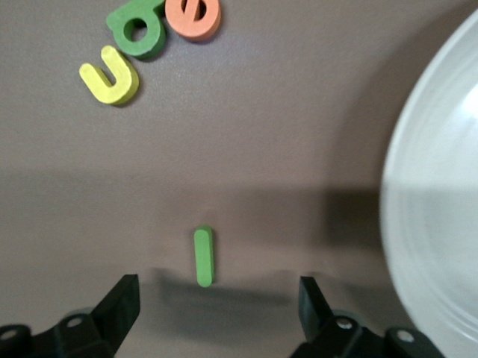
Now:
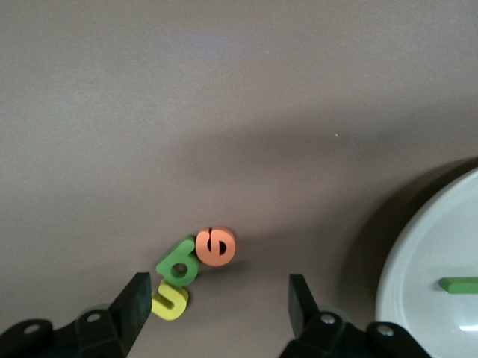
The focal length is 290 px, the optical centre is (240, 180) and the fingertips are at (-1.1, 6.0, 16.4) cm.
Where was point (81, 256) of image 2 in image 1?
out of view
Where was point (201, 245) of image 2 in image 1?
[173, 1]
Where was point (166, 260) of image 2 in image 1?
[122, 9]
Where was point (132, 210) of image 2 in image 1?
out of view
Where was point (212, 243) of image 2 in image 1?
[188, 1]
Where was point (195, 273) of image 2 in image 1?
[156, 38]
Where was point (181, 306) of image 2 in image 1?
[124, 85]
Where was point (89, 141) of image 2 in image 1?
out of view
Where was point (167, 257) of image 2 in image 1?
[124, 6]
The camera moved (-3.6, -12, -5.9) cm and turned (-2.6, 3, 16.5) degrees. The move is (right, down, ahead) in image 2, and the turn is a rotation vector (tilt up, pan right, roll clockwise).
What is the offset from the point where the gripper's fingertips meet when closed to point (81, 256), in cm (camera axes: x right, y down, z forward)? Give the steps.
Match in image 1: out of view, so can't triangulate
Depth ≈ 19.6 cm
Right of the camera ≈ -10.9 cm
Down from the camera ≈ 5.3 cm
From the fingertips = (right, down, depth) - fingertips = (-10.9, 5.3, 19.6) - (-1.1, 6.0, 16.4) = (-9.8, -0.7, 3.2) cm
Between the fingers? no
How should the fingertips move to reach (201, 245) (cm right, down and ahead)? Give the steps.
Match in image 1: (173, 1)
Lens distortion: small
Corrected for the turn = (173, 1) rotated by (2.6, -3, -16.5) degrees = (102, 9)
Parallax in y = 9 - 245 = -236 px
Pixels from centre = 9 - 180 = -171 px
Depth = (focal length × move down - pixels from centre × move ahead) / parallax = (290 × (-12) - (-171) × (-5.9)) / (-236) = (-3480 - 1008.9) / (-236) = -4488.9 / (-236) = 19.0 cm
Right of the camera = (x - centre x) × depth / focal length = (201 - 240) × 19.0 / 290 = -2.6 cm
Down from the camera = (y - centre y) × depth / focal length = (245 - 180) × 19.0 / 290 = 4.3 cm
From the fingertips = (right, down, depth) - fingertips = (-2.6, 4.3, 19.0) - (-1.1, 6.0, 16.4) = (-1.5, -1.7, 2.6) cm
Between the fingers? no
